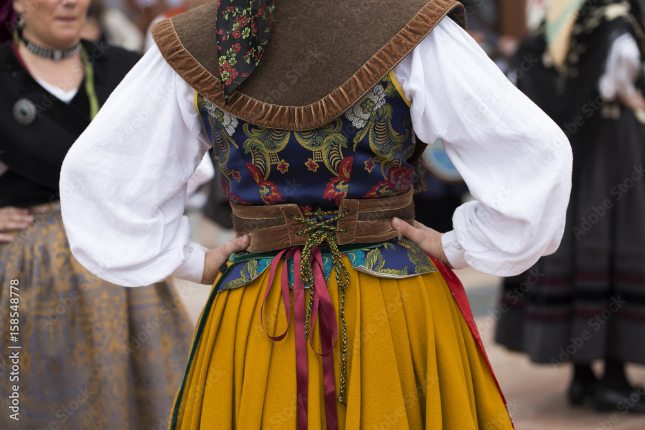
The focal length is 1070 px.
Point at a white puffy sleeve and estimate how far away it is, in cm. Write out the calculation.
Pixel: (488, 153)
Endpoints: (436, 28), (535, 262)
Span in the image = sqrt((535 - 436)**2 + (262 - 28)**2) = 254 px
Real span ~ 38.7 cm
Distance from the camera = focal length * real span / span in the image = 1070 * 38.7 / 254 = 163.0 cm
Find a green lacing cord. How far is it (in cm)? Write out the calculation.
Pixel: (306, 275)
Endpoints: (316, 211), (341, 403)
Span in the image = sqrt((341 - 316)**2 + (403 - 211)**2) = 194 px
Real span ~ 30.8 cm
Distance from the camera = focal length * real span / span in the image = 1070 * 30.8 / 194 = 169.9 cm
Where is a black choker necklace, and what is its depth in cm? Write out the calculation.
Pixel: (51, 51)
Endpoints: (26, 48), (79, 51)
Span in the image = sqrt((79 - 26)**2 + (51 - 48)**2) = 53 px
Real span ~ 12.1 cm
Distance from the camera = focal length * real span / span in the image = 1070 * 12.1 / 53 = 244.3 cm
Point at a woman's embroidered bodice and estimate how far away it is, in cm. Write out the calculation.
Pixel: (323, 170)
Endpoints: (215, 155), (410, 184)
Span in the image = sqrt((410 - 215)**2 + (184 - 155)**2) = 197 px
Real span ~ 31.2 cm
Distance from the camera = focal length * real span / span in the image = 1070 * 31.2 / 197 = 169.5 cm
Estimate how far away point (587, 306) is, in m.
3.112
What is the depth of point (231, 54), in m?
1.661
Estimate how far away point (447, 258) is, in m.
1.772
